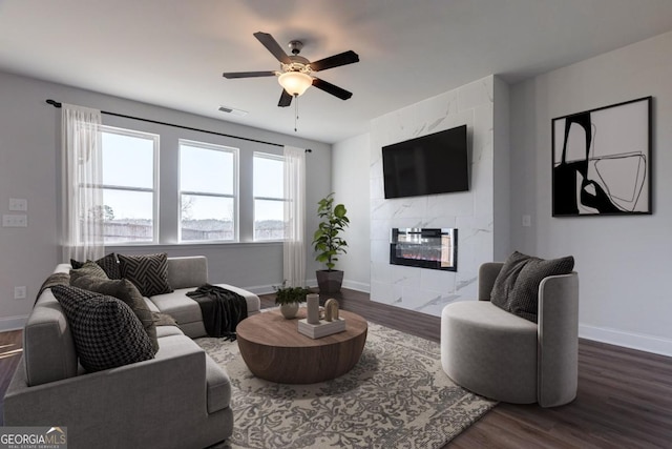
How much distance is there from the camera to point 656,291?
295 centimetres

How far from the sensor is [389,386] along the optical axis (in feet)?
7.54

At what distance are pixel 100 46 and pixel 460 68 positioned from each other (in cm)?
360

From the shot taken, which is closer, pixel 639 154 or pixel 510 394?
pixel 510 394

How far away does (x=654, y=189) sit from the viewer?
9.73 feet

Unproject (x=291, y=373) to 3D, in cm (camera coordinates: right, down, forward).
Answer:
(-31, 103, 226)

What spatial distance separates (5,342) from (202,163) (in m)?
3.07

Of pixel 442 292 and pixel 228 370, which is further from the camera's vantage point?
pixel 442 292

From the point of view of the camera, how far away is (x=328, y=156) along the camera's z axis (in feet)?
21.9

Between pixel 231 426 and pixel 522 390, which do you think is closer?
pixel 231 426

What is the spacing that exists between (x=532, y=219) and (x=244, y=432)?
3.58 metres

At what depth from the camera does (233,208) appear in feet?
17.8

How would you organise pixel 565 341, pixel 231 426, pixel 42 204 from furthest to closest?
pixel 42 204
pixel 565 341
pixel 231 426

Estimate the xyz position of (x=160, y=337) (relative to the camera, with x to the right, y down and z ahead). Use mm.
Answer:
(-1122, 717, 2080)

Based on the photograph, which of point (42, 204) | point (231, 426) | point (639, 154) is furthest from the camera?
point (42, 204)

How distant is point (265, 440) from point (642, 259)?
3571 mm

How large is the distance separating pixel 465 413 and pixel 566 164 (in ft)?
9.42

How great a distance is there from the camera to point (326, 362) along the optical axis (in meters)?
2.27

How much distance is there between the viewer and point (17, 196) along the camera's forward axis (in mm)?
3682

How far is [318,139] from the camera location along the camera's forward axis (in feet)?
20.8

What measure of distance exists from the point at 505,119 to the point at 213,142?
415cm

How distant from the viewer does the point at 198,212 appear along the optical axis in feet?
16.6

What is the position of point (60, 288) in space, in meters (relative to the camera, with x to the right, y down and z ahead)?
(-1.36, 0.32, 1.61)
